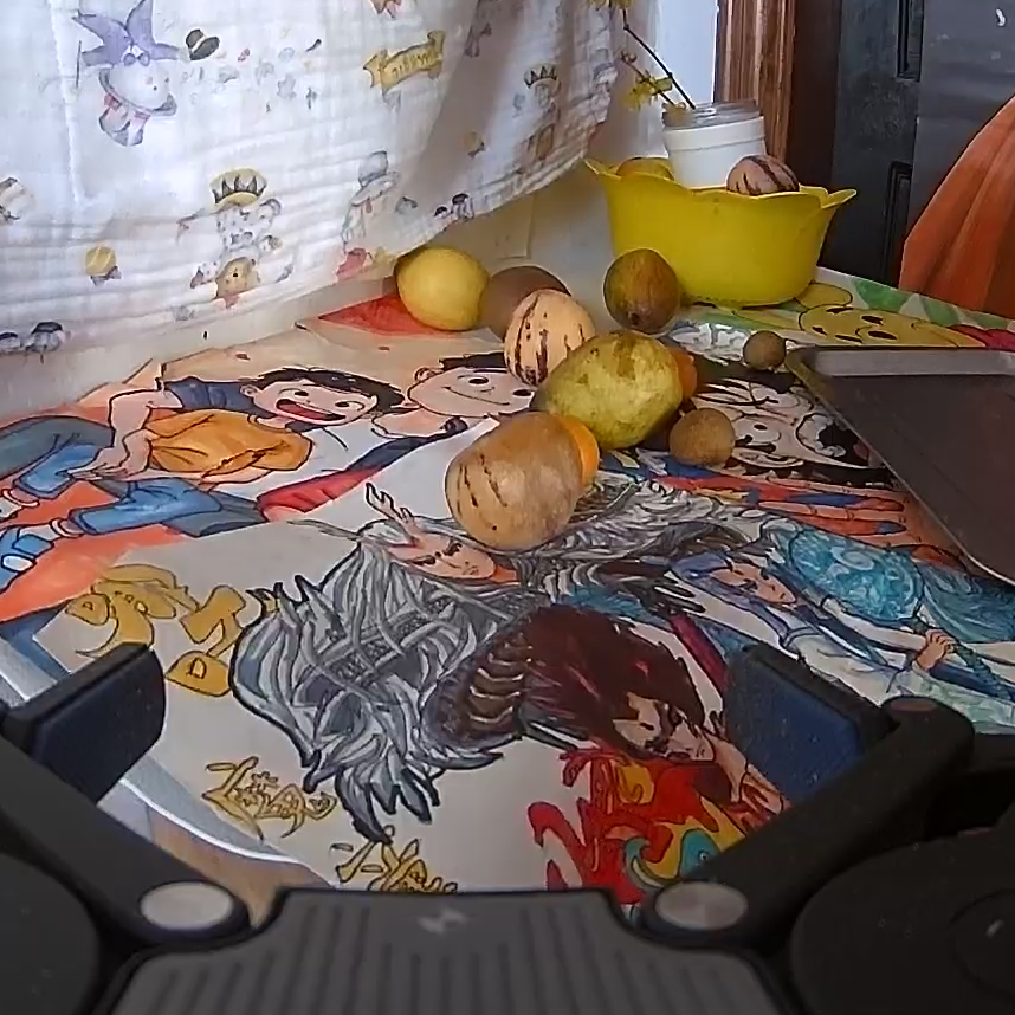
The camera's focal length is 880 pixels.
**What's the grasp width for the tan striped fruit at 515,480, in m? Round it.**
0.05 meters

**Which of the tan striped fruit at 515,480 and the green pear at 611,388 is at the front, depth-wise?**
The tan striped fruit

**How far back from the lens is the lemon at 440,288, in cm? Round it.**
54 centimeters

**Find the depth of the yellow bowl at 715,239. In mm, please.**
601 millimeters

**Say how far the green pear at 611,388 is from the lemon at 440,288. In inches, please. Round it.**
8 inches

